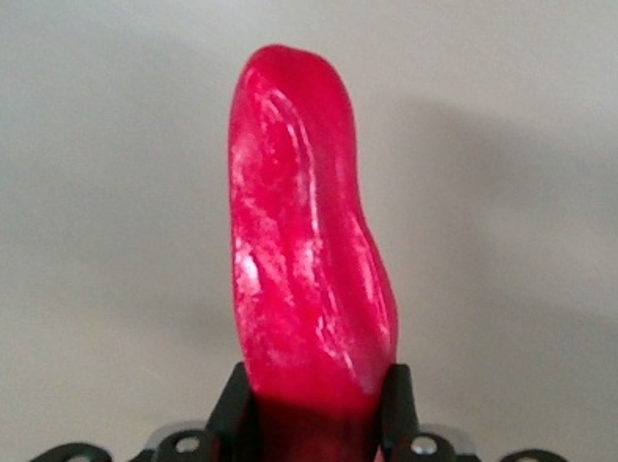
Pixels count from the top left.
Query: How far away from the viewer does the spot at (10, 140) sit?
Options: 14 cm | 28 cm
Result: 28 cm
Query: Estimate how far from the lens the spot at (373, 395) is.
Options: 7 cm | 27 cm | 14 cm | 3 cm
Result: 14 cm
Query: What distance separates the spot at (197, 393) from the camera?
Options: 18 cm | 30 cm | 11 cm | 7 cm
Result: 30 cm
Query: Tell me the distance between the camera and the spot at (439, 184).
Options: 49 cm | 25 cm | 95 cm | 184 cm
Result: 25 cm
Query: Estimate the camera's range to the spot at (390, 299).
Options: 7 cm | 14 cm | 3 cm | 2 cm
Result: 14 cm
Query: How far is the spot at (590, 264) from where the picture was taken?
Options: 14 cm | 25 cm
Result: 25 cm
